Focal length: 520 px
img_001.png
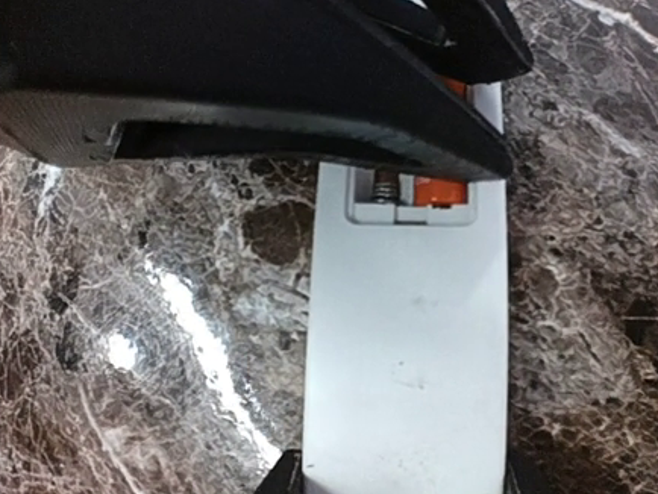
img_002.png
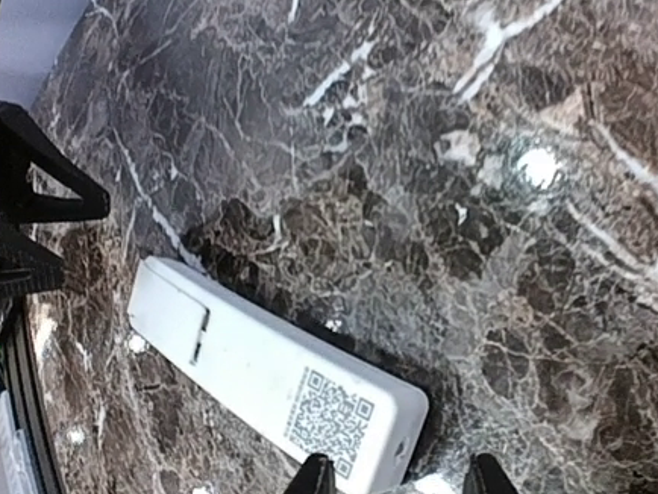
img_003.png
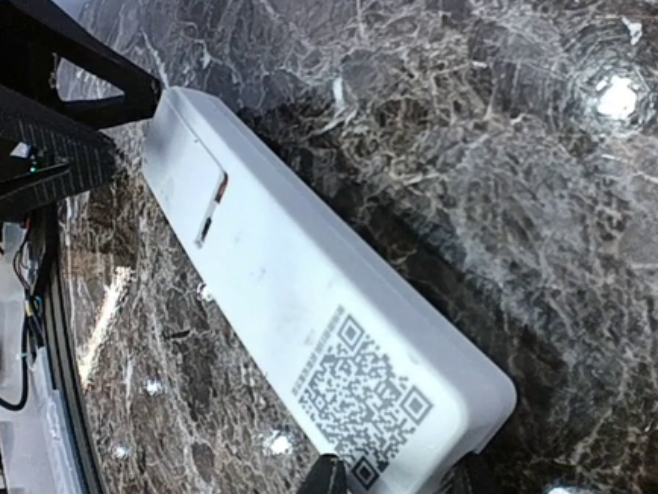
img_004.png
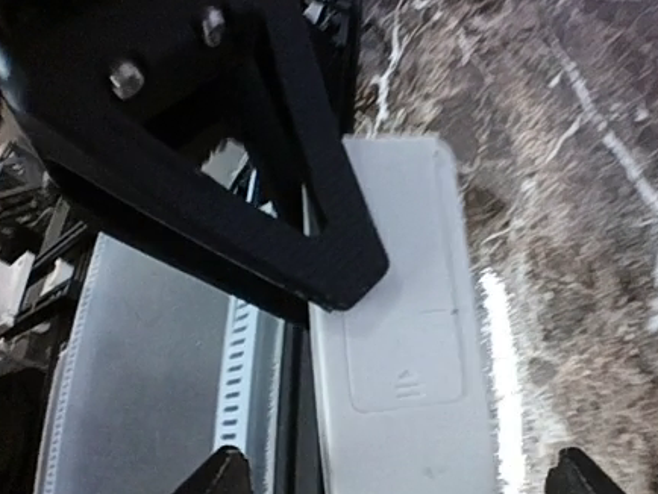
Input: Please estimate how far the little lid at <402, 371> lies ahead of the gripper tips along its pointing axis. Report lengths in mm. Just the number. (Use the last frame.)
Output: 17
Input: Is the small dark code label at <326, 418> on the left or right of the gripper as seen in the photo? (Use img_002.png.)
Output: left
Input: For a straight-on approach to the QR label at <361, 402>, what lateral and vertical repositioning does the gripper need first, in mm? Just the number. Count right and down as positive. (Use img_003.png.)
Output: -8, -15
